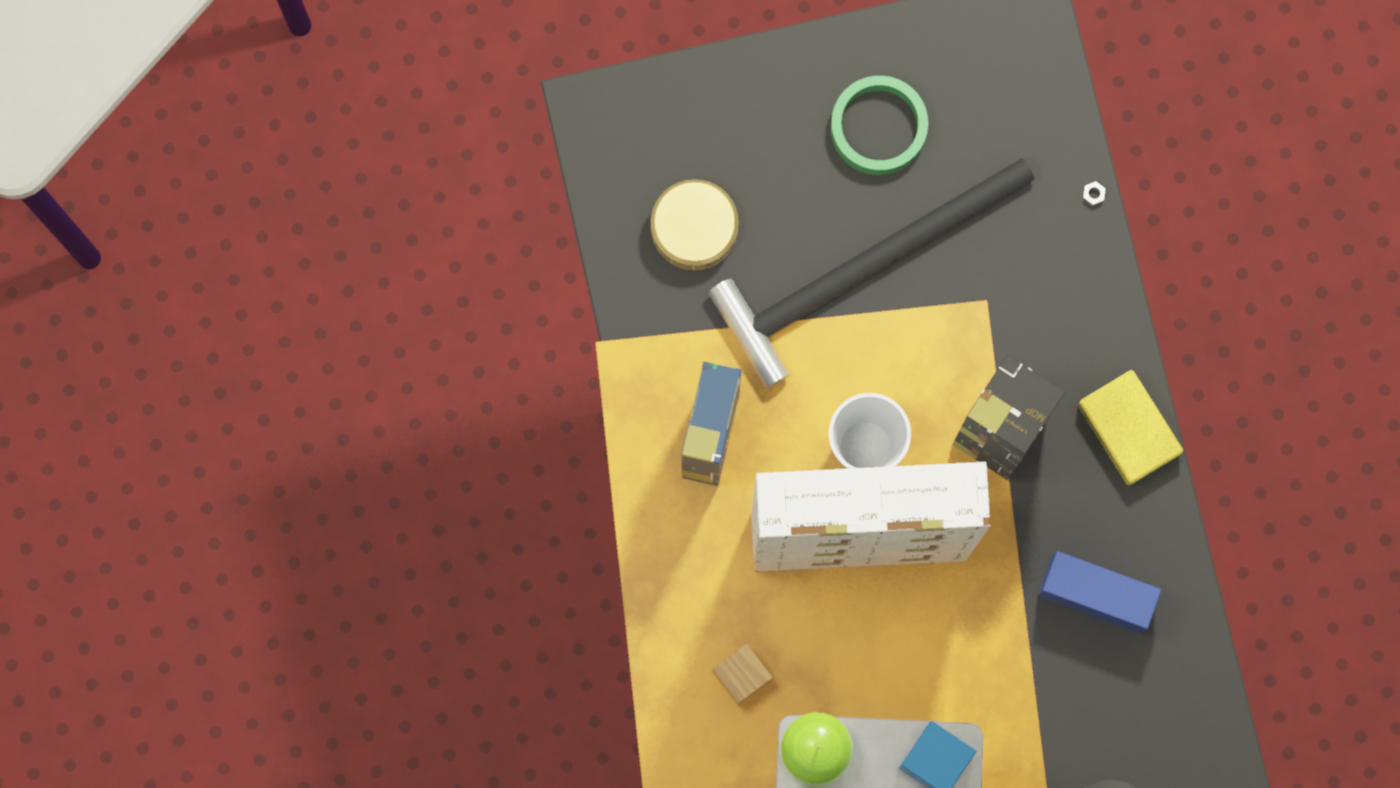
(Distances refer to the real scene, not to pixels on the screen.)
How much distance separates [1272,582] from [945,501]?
1.190m

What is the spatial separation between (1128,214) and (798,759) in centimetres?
132.8

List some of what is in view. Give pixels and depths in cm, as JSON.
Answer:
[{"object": "sponge", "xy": [1129, 428], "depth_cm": 349.4}, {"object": "cube", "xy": [937, 758], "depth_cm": 324.2}]

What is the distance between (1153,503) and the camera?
351.3 cm

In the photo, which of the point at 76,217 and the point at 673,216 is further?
the point at 76,217

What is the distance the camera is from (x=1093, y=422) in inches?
137.64

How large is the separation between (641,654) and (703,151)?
19.63 inches

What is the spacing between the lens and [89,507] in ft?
14.158

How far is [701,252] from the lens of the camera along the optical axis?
3514 mm

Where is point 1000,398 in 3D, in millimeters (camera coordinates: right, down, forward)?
(276, 4, 3333)

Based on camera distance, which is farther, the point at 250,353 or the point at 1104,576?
the point at 250,353

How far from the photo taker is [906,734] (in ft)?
10.809

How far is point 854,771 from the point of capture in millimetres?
3289

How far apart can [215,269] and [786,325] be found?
3.518 feet

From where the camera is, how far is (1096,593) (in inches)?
135.53

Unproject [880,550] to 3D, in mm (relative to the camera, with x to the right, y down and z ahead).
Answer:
(168, 145, 3369)

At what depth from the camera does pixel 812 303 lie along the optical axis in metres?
3.518

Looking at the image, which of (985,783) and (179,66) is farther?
(179,66)
